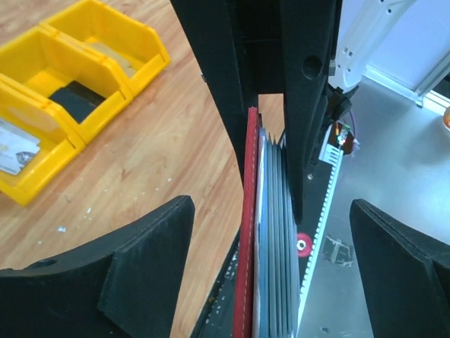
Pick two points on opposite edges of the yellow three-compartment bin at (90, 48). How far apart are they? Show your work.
Physical span ≈ 18.8 cm
Opposite edges: (0, 47), (91, 139)
Span in the image = sqrt((91 - 0)^2 + (139 - 47)^2) = 129 px
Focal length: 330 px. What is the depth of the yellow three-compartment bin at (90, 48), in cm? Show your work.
Distance = focal length * physical span / span in the image = 330 * 18.8 / 129 = 48.1 cm
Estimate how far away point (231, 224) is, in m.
0.533
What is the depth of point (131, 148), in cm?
54.9
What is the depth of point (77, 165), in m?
0.506
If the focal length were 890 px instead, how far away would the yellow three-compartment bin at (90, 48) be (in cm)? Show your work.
Distance = focal length * physical span / span in the image = 890 * 18.8 / 129 = 129.7 cm
